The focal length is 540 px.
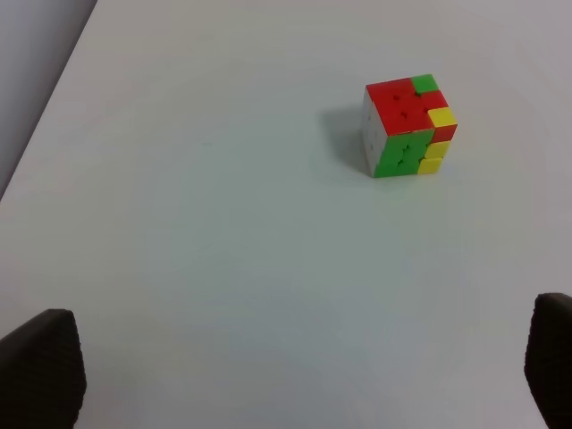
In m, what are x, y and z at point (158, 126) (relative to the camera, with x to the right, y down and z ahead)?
(-0.113, -0.077, 0.474)

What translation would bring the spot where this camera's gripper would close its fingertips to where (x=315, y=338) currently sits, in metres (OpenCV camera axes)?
(0.015, 0.056, 0.254)

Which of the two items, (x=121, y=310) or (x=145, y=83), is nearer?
(x=121, y=310)

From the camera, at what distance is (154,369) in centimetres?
36.1

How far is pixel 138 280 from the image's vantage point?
395 mm

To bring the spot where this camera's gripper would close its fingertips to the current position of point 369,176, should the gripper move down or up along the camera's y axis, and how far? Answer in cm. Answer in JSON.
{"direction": "up", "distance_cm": 6.0}

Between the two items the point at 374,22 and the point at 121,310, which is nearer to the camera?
the point at 121,310

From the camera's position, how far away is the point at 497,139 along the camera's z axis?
0.468 m

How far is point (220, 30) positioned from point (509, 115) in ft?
0.929

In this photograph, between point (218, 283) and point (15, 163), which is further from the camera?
point (15, 163)

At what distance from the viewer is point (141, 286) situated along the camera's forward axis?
0.393m

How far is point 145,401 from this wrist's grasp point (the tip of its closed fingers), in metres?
0.264

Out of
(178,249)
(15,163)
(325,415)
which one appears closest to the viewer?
(325,415)

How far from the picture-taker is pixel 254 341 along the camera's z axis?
1.221 ft

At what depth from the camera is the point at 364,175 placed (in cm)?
44.8

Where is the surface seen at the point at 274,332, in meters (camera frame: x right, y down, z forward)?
(-0.010, 0.080, 0.376)

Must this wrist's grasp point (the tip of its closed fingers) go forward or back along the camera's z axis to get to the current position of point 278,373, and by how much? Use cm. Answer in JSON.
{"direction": "forward", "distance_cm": 24.1}

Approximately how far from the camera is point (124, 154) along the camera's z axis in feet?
1.503

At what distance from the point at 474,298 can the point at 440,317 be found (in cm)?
3.0

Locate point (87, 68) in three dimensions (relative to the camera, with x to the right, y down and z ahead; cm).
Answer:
(-18.8, -13.7, 51.2)

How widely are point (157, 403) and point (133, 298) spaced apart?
7.6 centimetres

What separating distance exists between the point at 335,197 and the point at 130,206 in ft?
0.533

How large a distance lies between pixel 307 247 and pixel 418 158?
4.43 inches

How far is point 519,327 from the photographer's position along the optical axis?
38.0 cm

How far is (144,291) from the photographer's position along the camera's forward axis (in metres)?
0.391

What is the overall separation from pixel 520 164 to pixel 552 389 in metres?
0.379

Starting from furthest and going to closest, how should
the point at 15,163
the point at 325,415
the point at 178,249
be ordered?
the point at 15,163, the point at 178,249, the point at 325,415
